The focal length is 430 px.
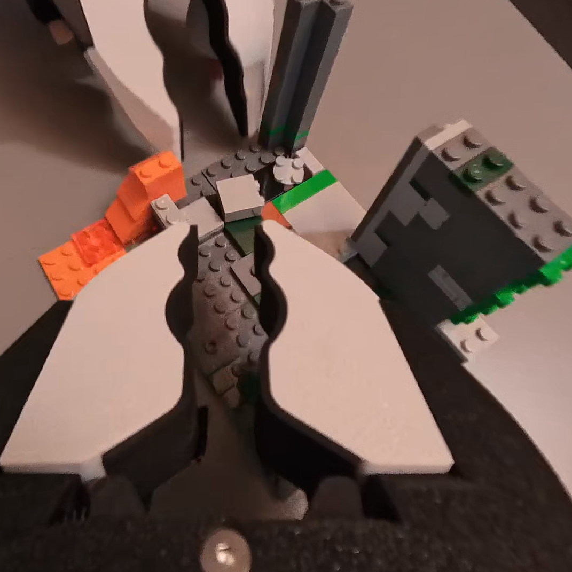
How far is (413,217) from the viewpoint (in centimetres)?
14.5

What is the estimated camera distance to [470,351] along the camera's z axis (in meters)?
0.171

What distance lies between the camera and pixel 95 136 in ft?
0.637

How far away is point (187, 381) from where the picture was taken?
76 millimetres

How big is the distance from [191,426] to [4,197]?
162 mm

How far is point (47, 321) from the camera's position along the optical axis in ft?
0.273

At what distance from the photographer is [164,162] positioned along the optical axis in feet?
0.497

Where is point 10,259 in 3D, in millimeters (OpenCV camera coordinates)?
(-117, -12, 168)

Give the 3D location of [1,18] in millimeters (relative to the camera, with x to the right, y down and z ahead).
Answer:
(-160, -151, 212)

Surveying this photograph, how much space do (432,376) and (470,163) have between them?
6.9 centimetres

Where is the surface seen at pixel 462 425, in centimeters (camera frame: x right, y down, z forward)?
(2.7, 2.2, 7.5)

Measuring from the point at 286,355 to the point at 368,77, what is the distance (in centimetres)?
19.9

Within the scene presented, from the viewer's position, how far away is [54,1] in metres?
0.128

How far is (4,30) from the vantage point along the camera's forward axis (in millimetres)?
209

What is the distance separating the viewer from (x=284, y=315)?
0.093 metres
